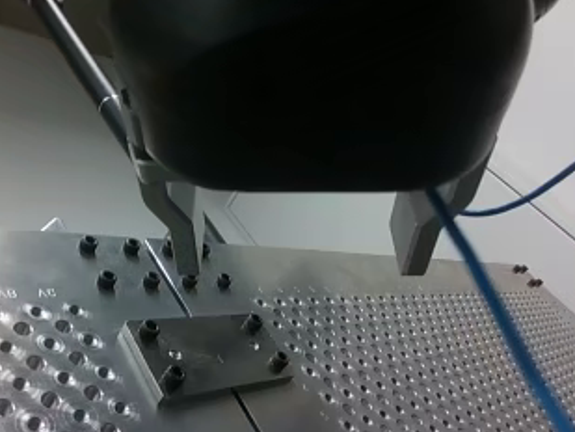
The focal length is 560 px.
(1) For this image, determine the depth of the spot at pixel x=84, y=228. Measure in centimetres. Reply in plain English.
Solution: Roughly 153.2 centimetres.
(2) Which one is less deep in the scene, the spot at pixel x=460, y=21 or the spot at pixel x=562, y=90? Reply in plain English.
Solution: Should be the spot at pixel x=460, y=21.
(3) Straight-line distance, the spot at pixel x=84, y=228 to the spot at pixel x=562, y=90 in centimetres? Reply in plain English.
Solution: It's about 124.0 centimetres.
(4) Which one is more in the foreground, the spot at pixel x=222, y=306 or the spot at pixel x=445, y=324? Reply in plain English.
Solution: It's the spot at pixel x=222, y=306.
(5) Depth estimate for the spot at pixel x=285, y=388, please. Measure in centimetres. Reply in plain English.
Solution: About 33.0 centimetres from the camera.
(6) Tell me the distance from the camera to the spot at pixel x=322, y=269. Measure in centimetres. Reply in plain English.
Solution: Roughly 48.9 centimetres from the viewpoint.
